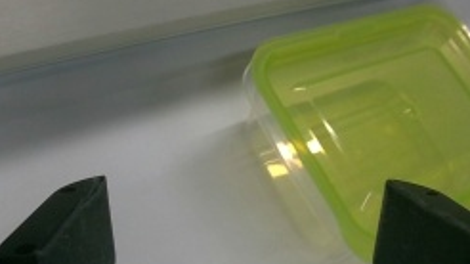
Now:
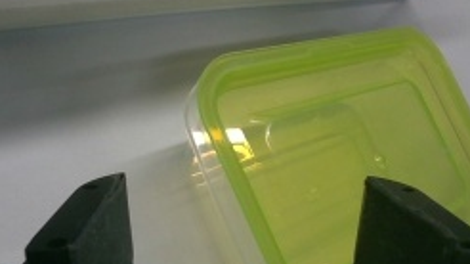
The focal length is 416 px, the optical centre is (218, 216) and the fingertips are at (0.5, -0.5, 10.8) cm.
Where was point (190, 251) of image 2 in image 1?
[258, 202]
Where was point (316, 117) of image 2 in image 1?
[355, 86]
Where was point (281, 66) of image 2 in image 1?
[319, 42]
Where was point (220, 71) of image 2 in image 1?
[265, 54]
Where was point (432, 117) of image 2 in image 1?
[460, 76]
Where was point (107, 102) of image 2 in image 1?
[183, 94]
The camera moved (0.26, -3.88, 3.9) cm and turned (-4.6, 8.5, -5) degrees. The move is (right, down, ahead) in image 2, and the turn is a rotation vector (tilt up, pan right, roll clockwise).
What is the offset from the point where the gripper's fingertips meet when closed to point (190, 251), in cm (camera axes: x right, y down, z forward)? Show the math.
In image 1: (258, 202)
Lens distortion: small
Corrected for the turn = (258, 202) rotated by (4.6, -8.5, 5) degrees = (199, 169)
Parallax in y = 169 − 251 = -82 px
Pixels from centre = 169 − 216 = -47 px
Depth = (focal length × move down − pixels from centre × move ahead) / parallax = (416 × (-3.88) − (-47) × 3.9) / (-82) = (-1614.08 − (-183.3)) / (-82) = -1430.78 / (-82) = 17.4 cm
Right of the camera = (x − centre x) × depth / focal length = (190 − 218) × 17.4 / 416 = -1.2 cm
Down from the camera = (y − centre y) × depth / focal length = (251 − 216) × 17.4 / 416 = 1.5 cm
Offset = (right, down, depth) − fingertips = (-1.2, 1.5, 17.4) − (0.5, -0.5, 10.8) = (-1.7, 2.0, 6.6) cm
Would closing now pinch that exact spot? no
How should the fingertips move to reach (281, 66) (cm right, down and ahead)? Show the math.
In image 1: (319, 42)
Lens distortion: small
Corrected for the turn = (319, 42) rotated by (4.6, -8.5, 5) degrees = (274, 14)
Parallax in y = 14 − 66 = -52 px
Pixels from centre = 14 − 216 = -202 px
Depth = (focal length × move down − pixels from centre × move ahead) / parallax = (416 × (-3.88) − (-202) × 3.9) / (-52) = (-1614.08 − (-787.8)) / (-52) = -826.28 / (-52) = 15.9 cm
Right of the camera = (x − centre x) × depth / focal length = (281 − 218) × 15.9 / 416 = 2.4 cm
Down from the camera = (y − centre y) × depth / focal length = (66 − 216) × 15.9 / 416 = -5.7 cm
Offset = (right, down, depth) − fingertips = (2.4, -5.7, 15.9) − (0.5, -0.5, 10.8) = (1.9, -5.2, 5.1) cm
Would closing now pinch that exact spot? no
